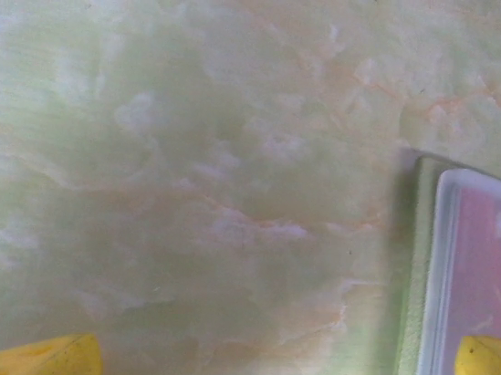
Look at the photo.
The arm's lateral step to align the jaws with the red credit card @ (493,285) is 9 cm to the right.
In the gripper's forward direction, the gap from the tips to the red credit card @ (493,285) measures 5 cm.
